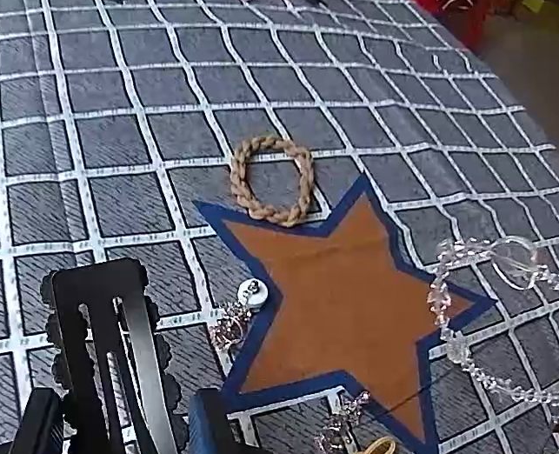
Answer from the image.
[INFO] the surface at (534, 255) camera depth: 30.9 cm
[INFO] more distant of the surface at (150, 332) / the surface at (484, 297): the surface at (484, 297)
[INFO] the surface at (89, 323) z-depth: 12.4 cm
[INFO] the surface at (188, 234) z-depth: 23.7 cm
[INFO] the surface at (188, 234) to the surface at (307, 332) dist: 6.8 cm
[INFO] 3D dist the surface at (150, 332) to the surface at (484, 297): 20.3 cm
